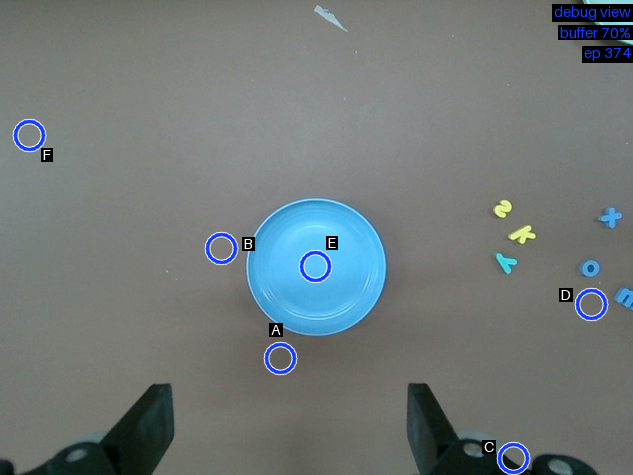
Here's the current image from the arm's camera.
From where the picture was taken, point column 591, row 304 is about 59.1 cm away.
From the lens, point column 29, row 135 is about 57.2 cm away.
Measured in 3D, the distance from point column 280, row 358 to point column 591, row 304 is 47.5 cm.
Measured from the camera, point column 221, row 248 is 58.7 cm away.
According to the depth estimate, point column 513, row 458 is 61.6 cm from the camera.
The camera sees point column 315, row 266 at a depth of 58.2 cm.
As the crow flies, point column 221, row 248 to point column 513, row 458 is 55.8 cm.
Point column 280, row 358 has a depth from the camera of 60.4 cm.
